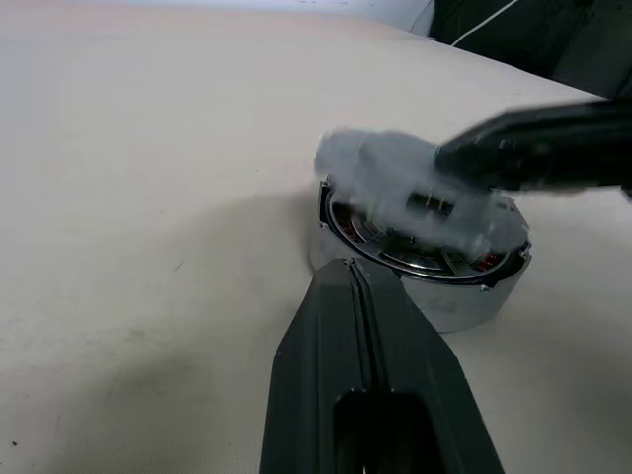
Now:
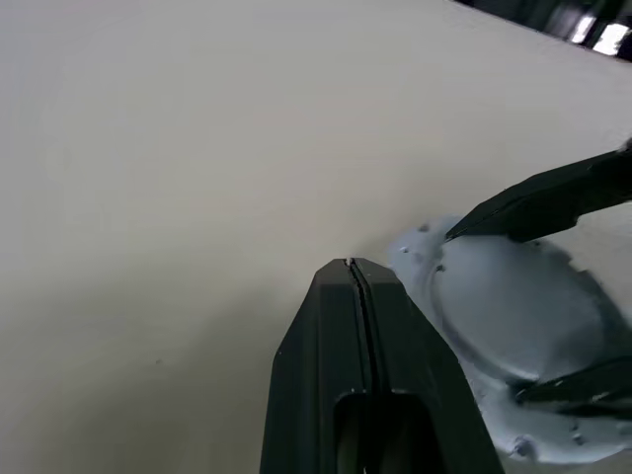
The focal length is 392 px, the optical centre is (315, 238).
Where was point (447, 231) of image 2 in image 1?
moved
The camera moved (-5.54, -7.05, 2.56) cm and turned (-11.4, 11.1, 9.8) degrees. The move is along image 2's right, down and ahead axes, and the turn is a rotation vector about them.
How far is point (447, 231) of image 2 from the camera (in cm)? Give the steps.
In image 1: it moved, so can't triangulate
Estimated depth ≈ 15.9 cm
